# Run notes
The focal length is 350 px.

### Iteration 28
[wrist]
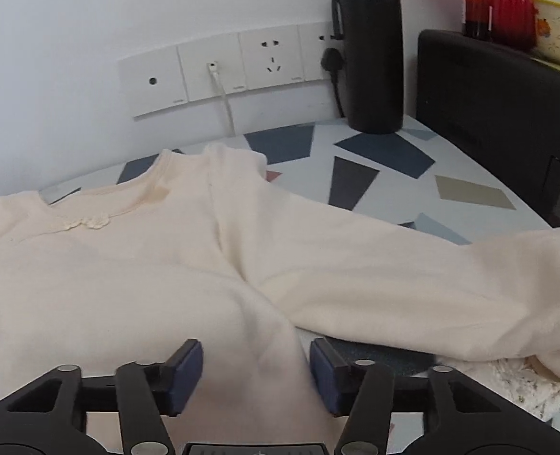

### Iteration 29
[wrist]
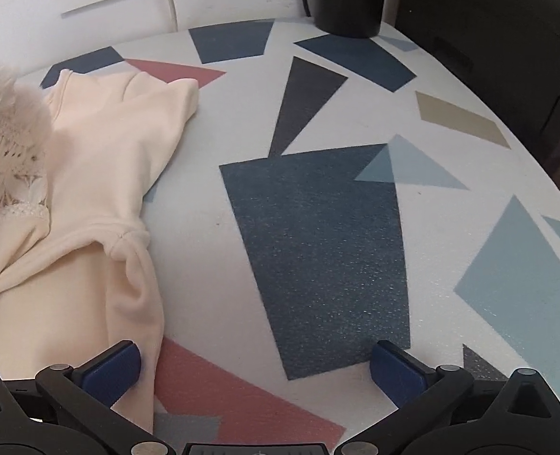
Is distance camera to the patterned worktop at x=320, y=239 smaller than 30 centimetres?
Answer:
yes
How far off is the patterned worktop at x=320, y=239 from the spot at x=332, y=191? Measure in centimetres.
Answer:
Roughly 3.7 centimetres in a straight line.
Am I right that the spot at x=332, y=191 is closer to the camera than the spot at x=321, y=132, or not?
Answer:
yes
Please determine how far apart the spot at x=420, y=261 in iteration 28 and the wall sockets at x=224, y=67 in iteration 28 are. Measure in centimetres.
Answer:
About 37.6 centimetres.
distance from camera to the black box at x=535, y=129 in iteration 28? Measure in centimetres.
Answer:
30.5 centimetres from the camera.
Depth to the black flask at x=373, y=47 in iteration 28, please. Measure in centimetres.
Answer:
The black flask at x=373, y=47 in iteration 28 sits about 40.9 centimetres away.
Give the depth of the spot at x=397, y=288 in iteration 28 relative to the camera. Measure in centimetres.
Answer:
19.9 centimetres or so.
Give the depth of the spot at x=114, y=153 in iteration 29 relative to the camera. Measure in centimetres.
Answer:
It's about 19.4 centimetres away.
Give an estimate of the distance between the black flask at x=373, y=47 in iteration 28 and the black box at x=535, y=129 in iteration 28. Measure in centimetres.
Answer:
About 22.0 centimetres apart.
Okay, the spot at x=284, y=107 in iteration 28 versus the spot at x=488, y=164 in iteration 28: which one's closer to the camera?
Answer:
It looks like the spot at x=488, y=164 in iteration 28 is nearer.
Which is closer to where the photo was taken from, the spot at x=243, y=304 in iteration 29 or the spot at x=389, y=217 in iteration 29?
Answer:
That would be the spot at x=243, y=304 in iteration 29.
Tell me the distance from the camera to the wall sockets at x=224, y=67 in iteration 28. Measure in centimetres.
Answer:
46.6 centimetres, roughly.
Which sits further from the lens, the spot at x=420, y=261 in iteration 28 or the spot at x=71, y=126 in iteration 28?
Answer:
The spot at x=71, y=126 in iteration 28 is the more distant one.
